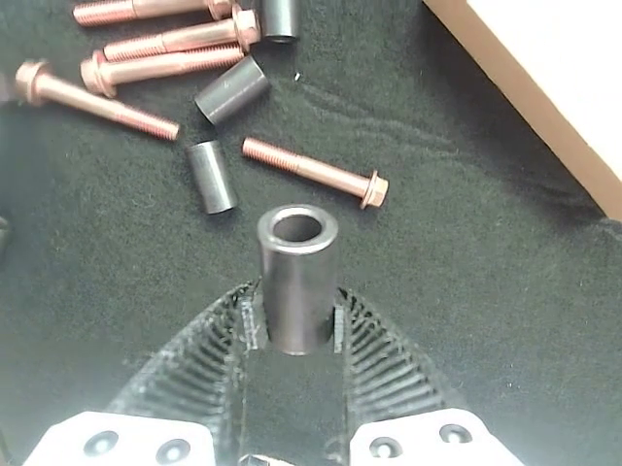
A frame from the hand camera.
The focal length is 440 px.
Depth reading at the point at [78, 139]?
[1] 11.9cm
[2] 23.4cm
2
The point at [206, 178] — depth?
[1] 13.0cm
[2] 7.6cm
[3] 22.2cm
3
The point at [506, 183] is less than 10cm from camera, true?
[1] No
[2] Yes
1
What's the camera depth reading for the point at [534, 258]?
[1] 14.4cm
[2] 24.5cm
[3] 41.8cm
2
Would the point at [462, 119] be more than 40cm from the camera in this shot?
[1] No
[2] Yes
1
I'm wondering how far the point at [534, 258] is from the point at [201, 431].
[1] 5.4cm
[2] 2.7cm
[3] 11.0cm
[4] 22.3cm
4
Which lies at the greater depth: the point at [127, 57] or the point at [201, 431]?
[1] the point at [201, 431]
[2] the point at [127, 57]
2
